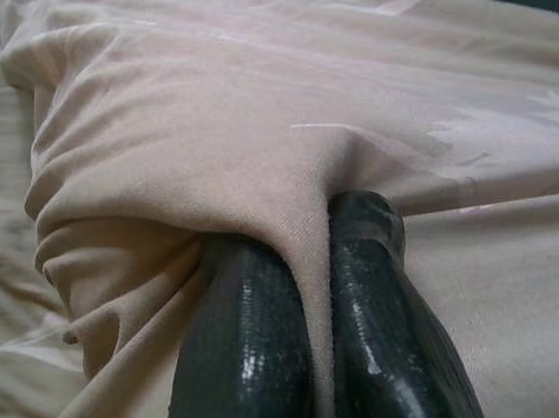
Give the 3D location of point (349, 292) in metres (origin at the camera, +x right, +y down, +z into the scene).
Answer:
(0.009, 0.011, 0.062)

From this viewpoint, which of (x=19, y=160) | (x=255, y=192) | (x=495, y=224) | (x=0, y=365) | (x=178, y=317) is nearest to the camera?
(x=255, y=192)

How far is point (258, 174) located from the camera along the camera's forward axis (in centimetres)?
8.3

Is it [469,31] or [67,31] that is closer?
[67,31]

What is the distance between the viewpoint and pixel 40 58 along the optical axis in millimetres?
294

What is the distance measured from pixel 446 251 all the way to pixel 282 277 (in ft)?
0.202

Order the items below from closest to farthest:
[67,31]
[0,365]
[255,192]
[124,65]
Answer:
[255,192] → [124,65] → [67,31] → [0,365]

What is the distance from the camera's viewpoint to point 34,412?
293 mm

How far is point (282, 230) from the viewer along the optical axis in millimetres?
69

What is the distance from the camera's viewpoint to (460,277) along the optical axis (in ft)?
0.357

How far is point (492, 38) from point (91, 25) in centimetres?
24.9

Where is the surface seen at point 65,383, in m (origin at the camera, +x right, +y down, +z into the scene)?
(-0.140, 0.114, 0.305)

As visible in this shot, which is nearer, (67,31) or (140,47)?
(140,47)

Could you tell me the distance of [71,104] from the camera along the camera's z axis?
198 millimetres

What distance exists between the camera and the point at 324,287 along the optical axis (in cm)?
6.5

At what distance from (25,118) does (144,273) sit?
1.145ft

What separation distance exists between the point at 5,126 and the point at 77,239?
11.98 inches

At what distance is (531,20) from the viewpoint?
1.004 feet

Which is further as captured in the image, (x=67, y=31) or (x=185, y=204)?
(x=67, y=31)

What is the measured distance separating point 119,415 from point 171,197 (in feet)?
0.163

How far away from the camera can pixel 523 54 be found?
292 millimetres

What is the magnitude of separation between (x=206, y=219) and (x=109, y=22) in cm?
21.6

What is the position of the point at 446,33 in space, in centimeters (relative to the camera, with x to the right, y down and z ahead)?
(11.2, -11.8, 31.7)
